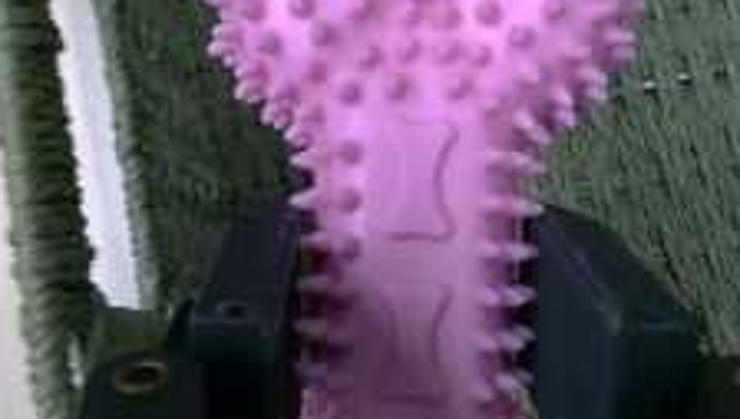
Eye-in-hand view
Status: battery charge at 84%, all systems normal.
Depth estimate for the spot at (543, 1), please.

7.6 cm

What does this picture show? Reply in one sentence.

A pink spiky rubber toy is held between two black gripper jaws in front of a dark green woven surface.

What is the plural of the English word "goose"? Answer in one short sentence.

The plural of "goose" is "geese".

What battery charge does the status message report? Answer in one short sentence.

The battery charge is 84%.

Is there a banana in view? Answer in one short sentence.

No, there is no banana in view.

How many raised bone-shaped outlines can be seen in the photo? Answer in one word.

Two

